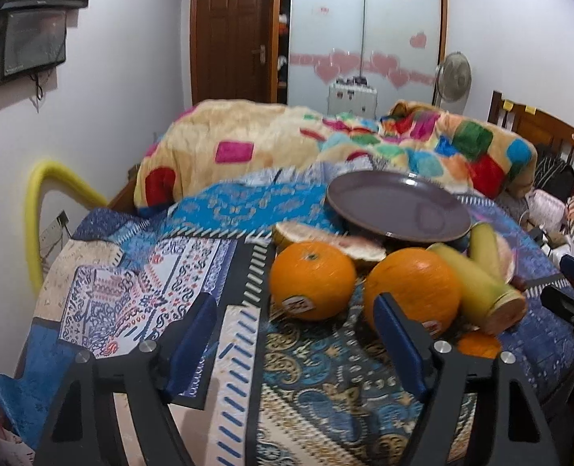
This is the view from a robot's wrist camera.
Farther one, pixel column 452, row 175 or pixel column 282, row 35?
=> Pixel column 282, row 35
For the log: distance between pixel column 282, row 396 and pixel column 107, row 249 in cm?
=> 39.7 centimetres
what is distance of pixel column 287, row 218 to the camera
I need it in cm.
=> 28.7 centimetres
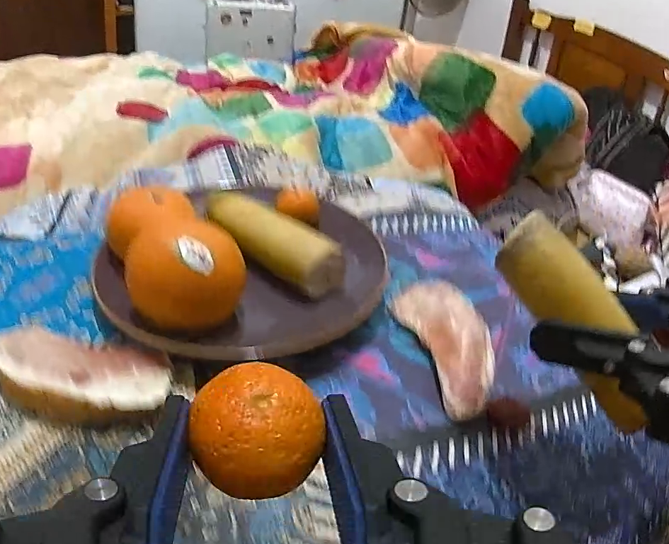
Farther one, pixel column 580, row 78 or pixel column 357, row 403?
=> Pixel column 580, row 78
For the log: distance between pixel column 580, row 78 and pixel column 486, row 477 in cm?
=> 153.0 centimetres
what is distance of pixel column 406, row 223 to the camera
I need it in cm.
=> 36.8 centimetres
